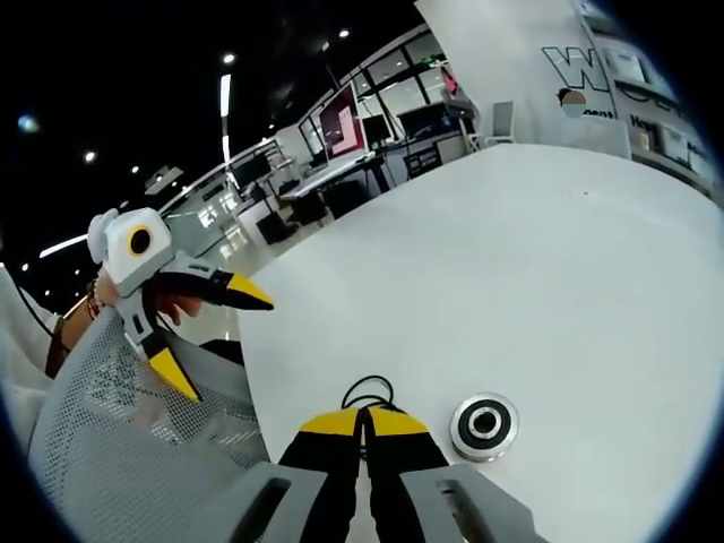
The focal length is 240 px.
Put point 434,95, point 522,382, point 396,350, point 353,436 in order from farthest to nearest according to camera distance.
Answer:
point 434,95 → point 396,350 → point 522,382 → point 353,436

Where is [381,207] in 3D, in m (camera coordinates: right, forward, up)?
(0.041, 0.532, 0.191)

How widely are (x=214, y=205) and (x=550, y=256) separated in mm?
5610

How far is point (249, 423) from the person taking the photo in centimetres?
20.4

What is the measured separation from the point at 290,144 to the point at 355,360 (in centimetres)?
568.1

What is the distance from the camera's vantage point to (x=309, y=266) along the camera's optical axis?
1.358ft

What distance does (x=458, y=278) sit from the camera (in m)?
0.242

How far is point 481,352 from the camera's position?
0.543 ft

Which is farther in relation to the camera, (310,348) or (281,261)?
(281,261)

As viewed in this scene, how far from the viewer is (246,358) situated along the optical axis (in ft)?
0.892

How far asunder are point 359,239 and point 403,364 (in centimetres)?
28.6

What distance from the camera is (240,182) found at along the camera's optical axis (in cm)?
299.9

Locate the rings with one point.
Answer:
(370, 391)

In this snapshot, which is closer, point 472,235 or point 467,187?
point 472,235

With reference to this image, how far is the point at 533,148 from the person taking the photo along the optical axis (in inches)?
24.10

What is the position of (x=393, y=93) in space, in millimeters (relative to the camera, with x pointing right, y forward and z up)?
(471, 2883, 3177)

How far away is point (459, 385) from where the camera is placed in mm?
153

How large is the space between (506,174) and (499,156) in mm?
264

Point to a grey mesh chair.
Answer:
[125,441]
